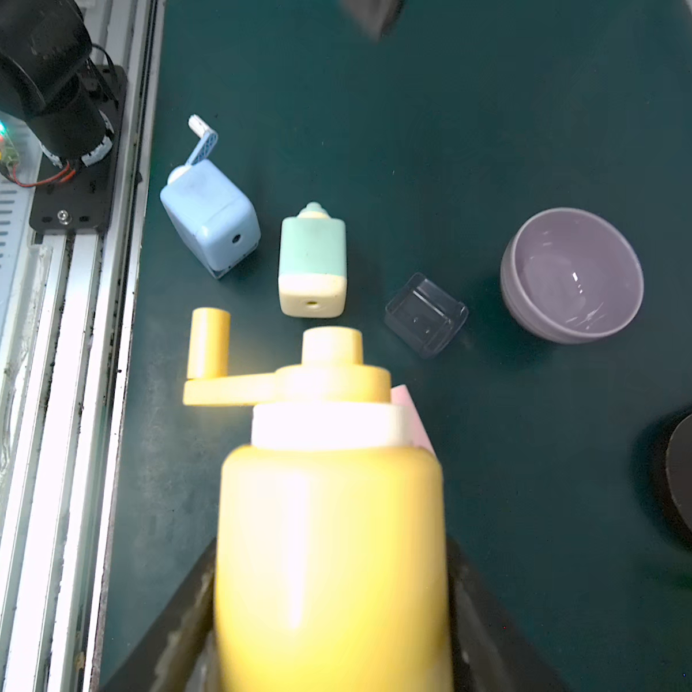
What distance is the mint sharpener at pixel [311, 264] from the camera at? Estimated at 30.6 cm.
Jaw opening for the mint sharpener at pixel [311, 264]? It measures about 5.3 cm.
